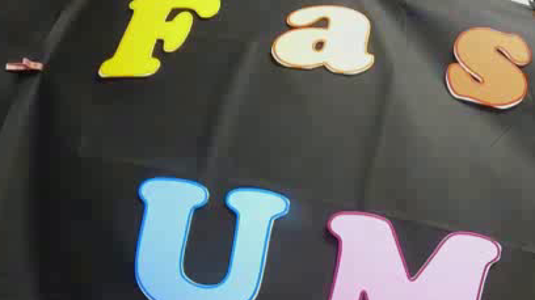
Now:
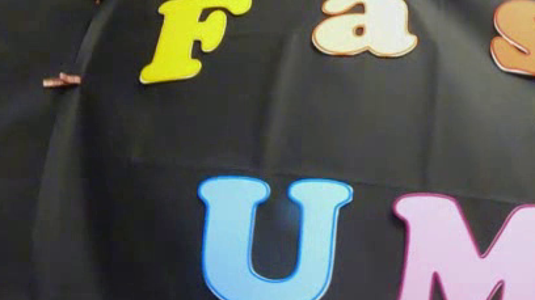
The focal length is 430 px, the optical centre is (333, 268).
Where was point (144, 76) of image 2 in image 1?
[103, 70]
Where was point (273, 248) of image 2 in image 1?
[206, 253]
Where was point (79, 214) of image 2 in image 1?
[22, 202]
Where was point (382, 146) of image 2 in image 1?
[324, 161]
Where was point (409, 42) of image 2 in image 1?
[366, 61]
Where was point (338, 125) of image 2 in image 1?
[285, 137]
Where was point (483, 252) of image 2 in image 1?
[412, 274]
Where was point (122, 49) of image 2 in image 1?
[87, 40]
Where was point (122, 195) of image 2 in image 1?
[65, 188]
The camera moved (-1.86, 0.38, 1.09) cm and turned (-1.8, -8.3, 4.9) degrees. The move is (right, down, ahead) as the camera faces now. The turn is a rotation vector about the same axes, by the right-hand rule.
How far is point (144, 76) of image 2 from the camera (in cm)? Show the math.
Same point in image 1: (103, 70)
Lens distortion: too large to triangulate
Depth by eye ≈ 107.8 cm
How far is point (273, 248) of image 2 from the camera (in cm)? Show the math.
Same point in image 1: (206, 253)
Lens distortion: small
Without the rotation = (206, 253) rotated by (1.8, 8.3, -4.9) degrees = (270, 248)
Disparity in x = 270 − 273 = -3 px, too small to triangulate
Depth by eye ≈ 96.5 cm
